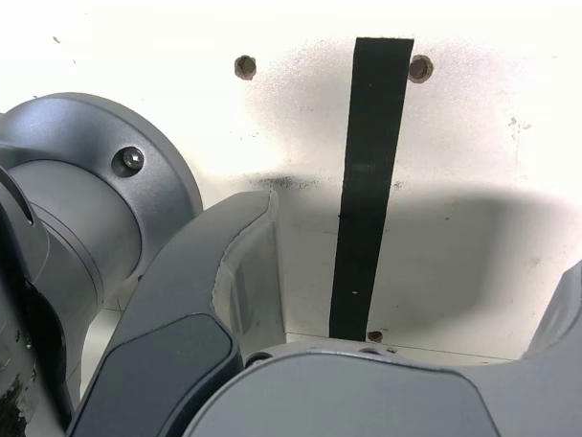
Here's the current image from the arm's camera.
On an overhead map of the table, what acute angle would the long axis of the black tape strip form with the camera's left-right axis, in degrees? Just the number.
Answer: 89
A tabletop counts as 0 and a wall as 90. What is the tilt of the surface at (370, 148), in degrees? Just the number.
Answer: 1
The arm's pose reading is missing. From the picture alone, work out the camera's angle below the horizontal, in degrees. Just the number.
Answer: 60
